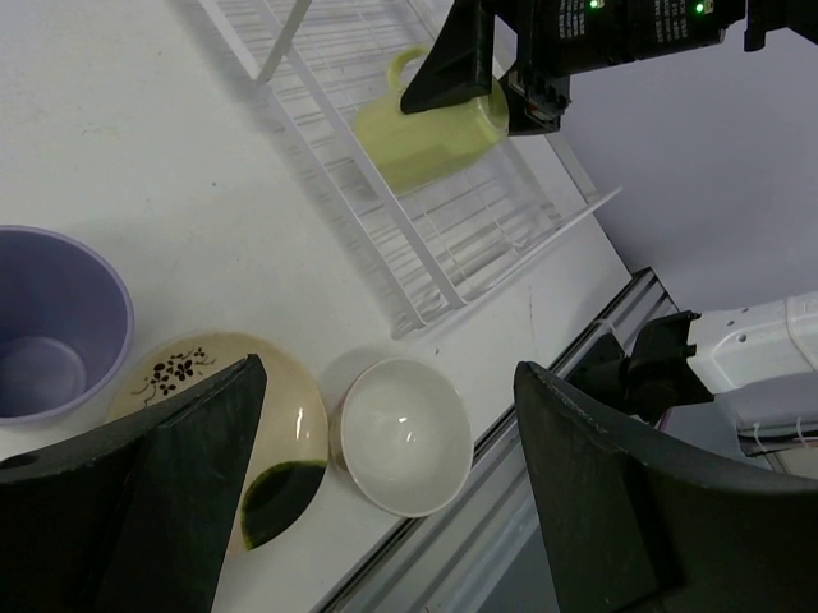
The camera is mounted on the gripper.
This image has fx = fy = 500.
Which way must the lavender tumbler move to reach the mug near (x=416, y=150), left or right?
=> right
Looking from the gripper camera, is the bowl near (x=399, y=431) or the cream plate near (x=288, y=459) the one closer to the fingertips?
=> the cream plate
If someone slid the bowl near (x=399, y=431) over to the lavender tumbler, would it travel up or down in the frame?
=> up
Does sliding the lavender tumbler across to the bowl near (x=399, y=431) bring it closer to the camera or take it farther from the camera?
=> farther
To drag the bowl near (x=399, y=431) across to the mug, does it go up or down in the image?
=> up
